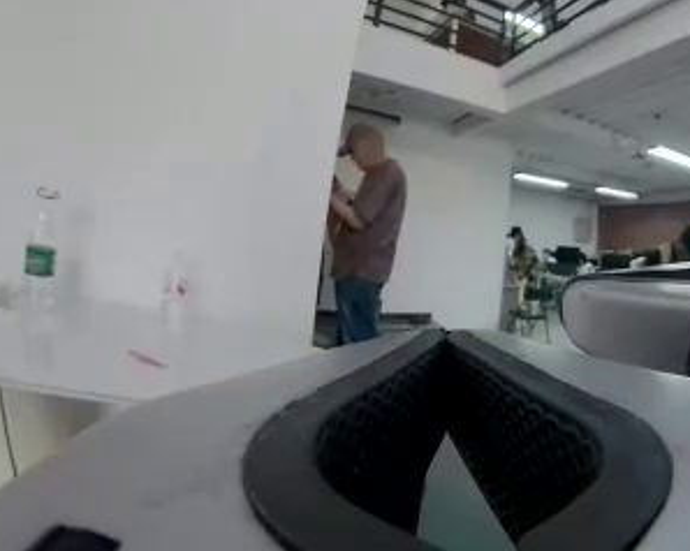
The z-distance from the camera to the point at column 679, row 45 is 1.1 m.
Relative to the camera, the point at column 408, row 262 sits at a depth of 3.9 m.
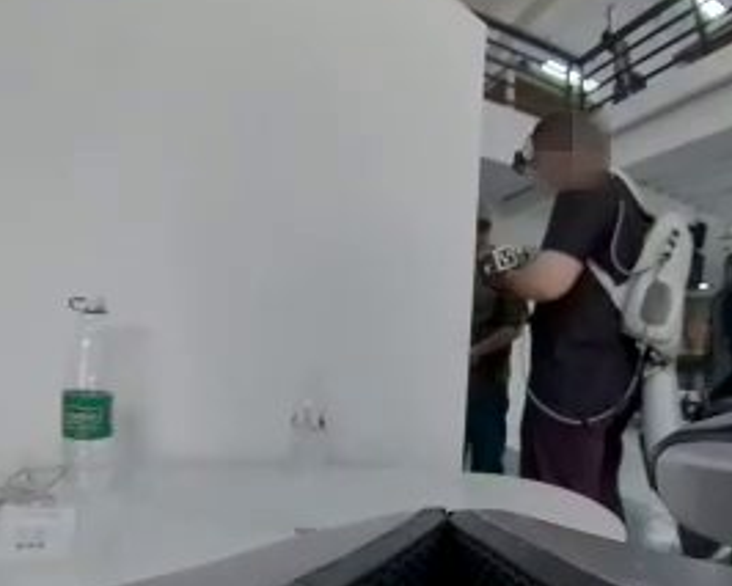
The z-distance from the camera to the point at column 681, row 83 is 2.0 m.
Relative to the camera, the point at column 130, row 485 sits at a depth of 0.7 m.
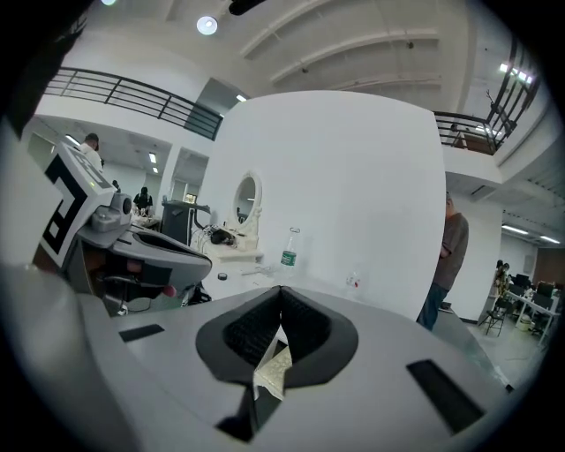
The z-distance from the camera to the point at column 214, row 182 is 2.3 m.
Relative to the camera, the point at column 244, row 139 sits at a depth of 1.8 m.
